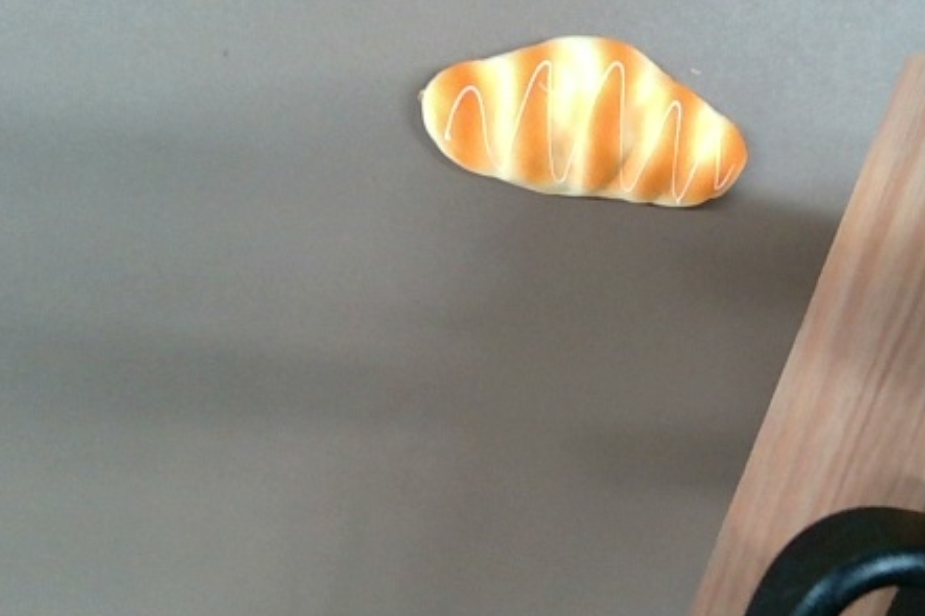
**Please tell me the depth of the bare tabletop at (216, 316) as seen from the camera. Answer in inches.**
About 14.1 inches.

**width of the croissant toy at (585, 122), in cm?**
About 6.0 centimeters.

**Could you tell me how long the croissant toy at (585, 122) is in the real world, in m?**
About 0.132 meters.

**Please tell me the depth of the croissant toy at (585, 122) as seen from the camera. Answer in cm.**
About 31.3 centimeters.

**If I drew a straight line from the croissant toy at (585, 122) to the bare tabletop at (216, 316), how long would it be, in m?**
About 0.185 meters.

